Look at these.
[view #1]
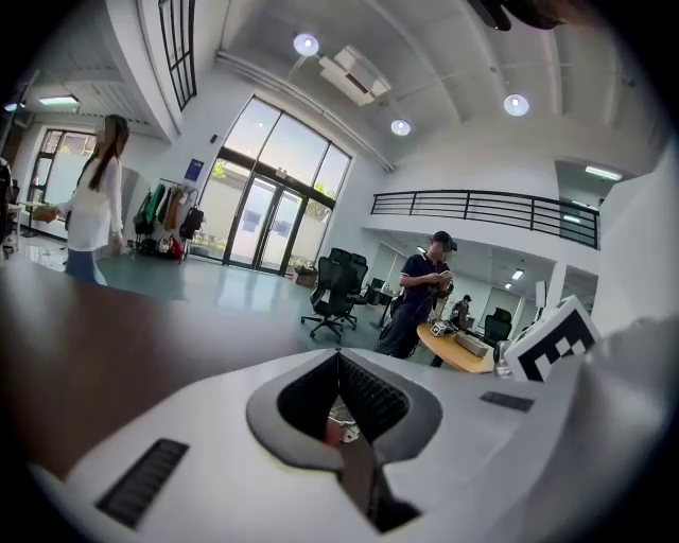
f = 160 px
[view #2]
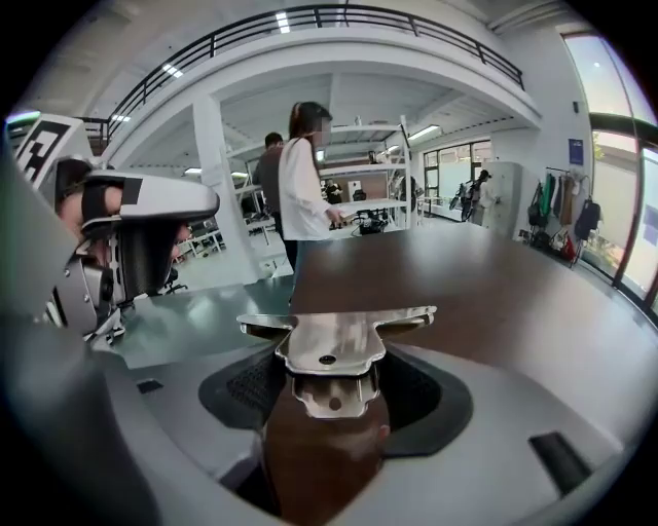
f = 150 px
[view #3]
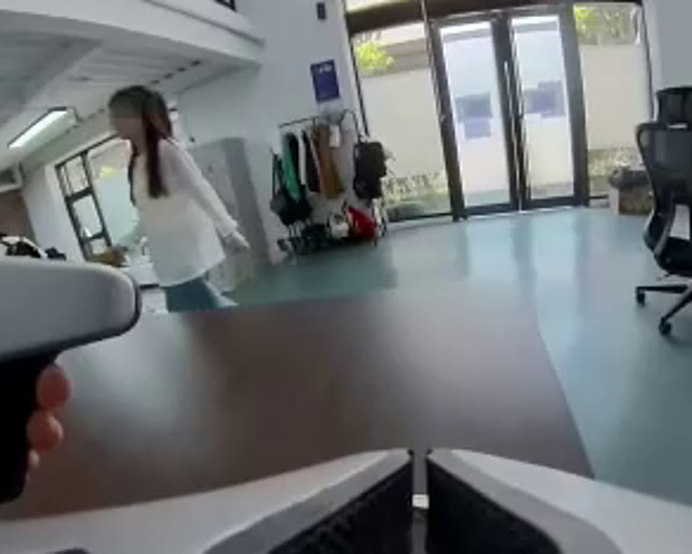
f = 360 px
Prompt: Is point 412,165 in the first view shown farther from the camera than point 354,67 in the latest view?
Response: Yes.

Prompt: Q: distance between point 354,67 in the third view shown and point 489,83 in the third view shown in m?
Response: 1.62 metres.

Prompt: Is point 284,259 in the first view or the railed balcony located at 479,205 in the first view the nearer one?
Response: The railed balcony located at 479,205 in the first view.

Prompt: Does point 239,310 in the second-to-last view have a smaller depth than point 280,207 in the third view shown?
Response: Yes.

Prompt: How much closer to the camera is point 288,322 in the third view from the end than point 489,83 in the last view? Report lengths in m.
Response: 1.57 metres.

